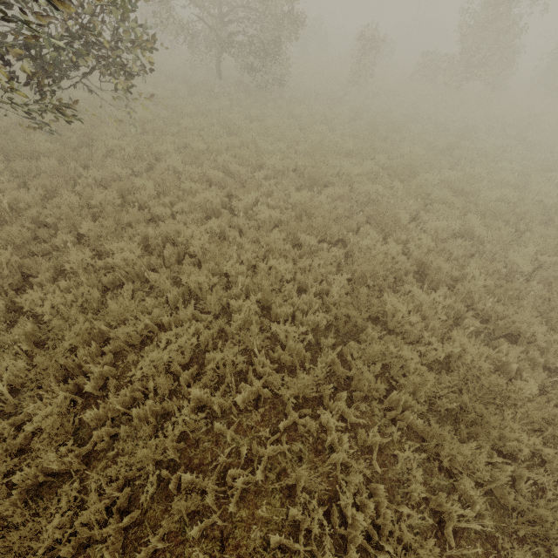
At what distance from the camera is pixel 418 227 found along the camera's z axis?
685 centimetres

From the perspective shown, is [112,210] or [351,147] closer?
[112,210]

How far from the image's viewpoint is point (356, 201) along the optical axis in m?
7.86

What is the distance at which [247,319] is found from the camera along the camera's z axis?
4672 mm

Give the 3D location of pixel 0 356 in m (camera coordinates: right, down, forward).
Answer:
(-4.03, 1.12, 4.04)

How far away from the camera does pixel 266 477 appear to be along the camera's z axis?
3340 mm

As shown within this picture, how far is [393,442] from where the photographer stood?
3.70 meters

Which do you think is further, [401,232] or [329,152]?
[329,152]

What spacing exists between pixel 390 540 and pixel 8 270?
6.77 m

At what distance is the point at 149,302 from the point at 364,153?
8.64 metres

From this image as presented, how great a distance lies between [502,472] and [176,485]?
3.83 metres

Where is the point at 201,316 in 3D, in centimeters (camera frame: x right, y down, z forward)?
(-131, 64, 472)

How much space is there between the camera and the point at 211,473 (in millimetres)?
3328

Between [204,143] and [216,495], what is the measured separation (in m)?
9.21

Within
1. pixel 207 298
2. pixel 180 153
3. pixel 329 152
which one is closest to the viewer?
pixel 207 298

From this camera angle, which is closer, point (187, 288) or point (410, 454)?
point (410, 454)

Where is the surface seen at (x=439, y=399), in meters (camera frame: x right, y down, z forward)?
(2.17, 1.63, 3.76)

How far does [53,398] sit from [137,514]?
1.82 meters

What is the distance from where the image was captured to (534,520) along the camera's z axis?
321 centimetres

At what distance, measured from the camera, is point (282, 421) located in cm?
379

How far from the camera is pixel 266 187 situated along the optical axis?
325 inches

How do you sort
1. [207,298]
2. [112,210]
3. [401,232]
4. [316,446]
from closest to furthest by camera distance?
[316,446], [207,298], [112,210], [401,232]
